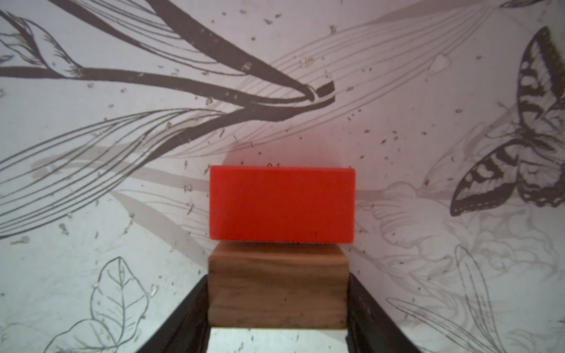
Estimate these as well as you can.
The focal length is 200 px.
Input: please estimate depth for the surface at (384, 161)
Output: Approx. 97 millimetres
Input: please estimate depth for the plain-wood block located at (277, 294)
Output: Approx. 82 millimetres
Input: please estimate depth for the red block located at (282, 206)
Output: Approx. 83 millimetres
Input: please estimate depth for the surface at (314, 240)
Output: Approx. 83 millimetres
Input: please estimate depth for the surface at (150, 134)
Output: Approx. 97 millimetres
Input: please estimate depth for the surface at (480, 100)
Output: Approx. 95 millimetres
